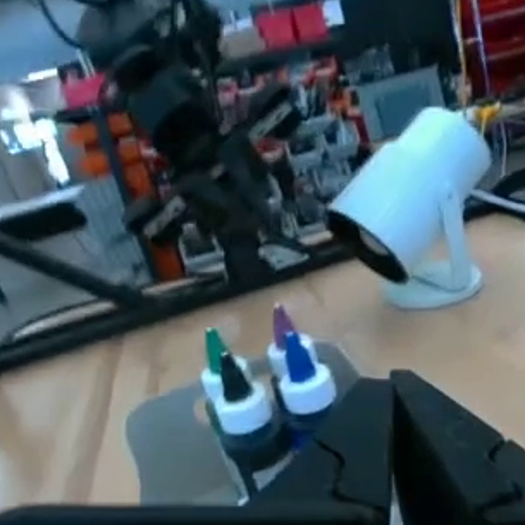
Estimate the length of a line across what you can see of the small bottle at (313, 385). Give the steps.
Actual span ≈ 2.8 cm
Endpoints: (279, 394), (333, 381)
Apparent span = √((333 - 279)² + (394 - 381)²) = 56 px
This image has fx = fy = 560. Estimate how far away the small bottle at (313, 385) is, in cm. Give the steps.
Depth = focal length · actual span / apparent span = 560 · 2.8 / 56 = 28.0 cm
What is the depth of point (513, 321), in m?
0.491
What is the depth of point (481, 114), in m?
2.277
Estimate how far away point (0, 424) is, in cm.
55.0
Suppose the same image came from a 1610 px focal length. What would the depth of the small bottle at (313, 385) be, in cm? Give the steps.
Depth = focal length · actual span / apparent span = 1610 · 2.8 / 56 = 80.5 cm
